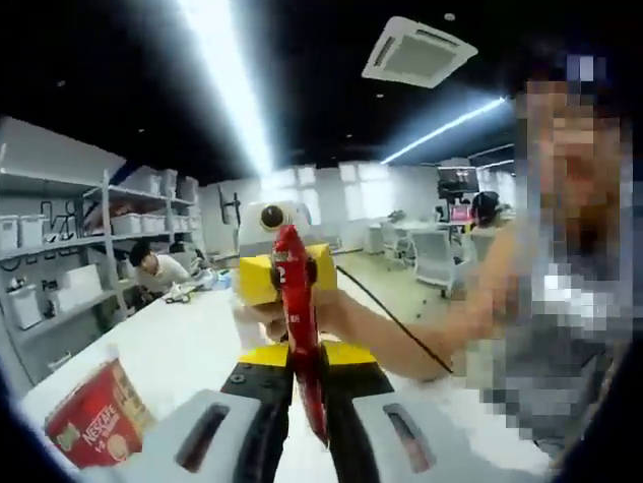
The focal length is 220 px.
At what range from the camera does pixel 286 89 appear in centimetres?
199.5

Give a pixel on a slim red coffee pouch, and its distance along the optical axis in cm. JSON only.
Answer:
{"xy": [298, 302], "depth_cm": 8.9}

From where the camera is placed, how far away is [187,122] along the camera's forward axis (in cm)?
211.6

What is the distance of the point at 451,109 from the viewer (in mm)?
2277

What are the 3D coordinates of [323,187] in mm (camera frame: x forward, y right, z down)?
(5105, 52, -1306)

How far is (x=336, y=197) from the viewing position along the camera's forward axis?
202.41 inches

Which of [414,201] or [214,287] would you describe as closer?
[214,287]

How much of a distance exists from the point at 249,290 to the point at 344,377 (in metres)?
0.064

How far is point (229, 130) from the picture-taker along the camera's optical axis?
2718 millimetres

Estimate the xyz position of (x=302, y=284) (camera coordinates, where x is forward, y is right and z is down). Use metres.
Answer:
(0.089, -0.008, 0.018)

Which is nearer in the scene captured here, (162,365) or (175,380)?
(175,380)

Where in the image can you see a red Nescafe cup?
[92,429]

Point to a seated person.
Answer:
(153, 269)

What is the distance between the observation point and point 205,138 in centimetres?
274.9

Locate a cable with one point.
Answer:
[407,333]

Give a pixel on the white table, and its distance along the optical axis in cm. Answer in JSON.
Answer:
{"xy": [189, 348], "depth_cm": 52.3}

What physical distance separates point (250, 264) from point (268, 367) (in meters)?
0.050

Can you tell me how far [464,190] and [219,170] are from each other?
479.4 centimetres

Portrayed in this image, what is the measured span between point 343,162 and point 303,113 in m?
2.600

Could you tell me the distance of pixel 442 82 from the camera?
1.673 m

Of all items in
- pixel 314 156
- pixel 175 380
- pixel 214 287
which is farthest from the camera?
pixel 314 156

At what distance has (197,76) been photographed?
1346mm
